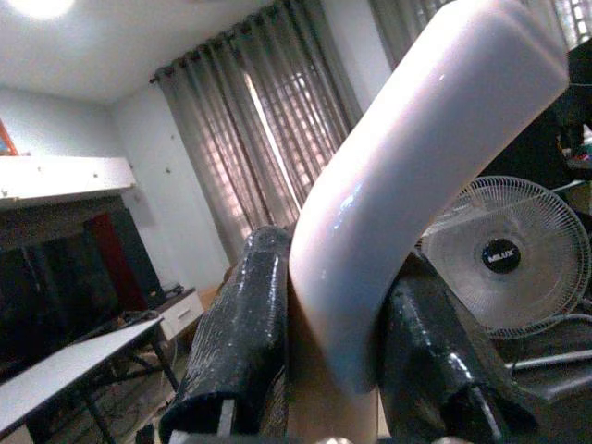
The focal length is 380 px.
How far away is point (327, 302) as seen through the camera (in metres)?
0.067

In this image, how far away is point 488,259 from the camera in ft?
3.248

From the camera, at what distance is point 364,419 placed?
7.7 centimetres

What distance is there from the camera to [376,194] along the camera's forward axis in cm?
6.4

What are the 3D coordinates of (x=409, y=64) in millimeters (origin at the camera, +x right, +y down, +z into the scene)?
(21, -28, 69)

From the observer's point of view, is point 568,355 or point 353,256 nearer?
point 353,256

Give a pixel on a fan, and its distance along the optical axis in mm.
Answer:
(509,260), 978 mm

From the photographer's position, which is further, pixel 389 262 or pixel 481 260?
pixel 481 260

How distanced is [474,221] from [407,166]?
1.072 m

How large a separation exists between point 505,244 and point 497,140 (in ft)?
3.469

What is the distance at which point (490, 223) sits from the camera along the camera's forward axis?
1014mm

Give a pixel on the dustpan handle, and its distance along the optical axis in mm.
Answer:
(416, 177), 62 mm

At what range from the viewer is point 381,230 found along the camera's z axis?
0.064 m

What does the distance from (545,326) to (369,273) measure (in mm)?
1238

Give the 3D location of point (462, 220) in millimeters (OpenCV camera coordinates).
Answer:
(463, 7, 1034)

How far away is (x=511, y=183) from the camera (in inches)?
40.39

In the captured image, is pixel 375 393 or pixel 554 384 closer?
pixel 375 393

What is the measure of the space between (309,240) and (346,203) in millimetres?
10

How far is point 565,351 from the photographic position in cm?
98.0
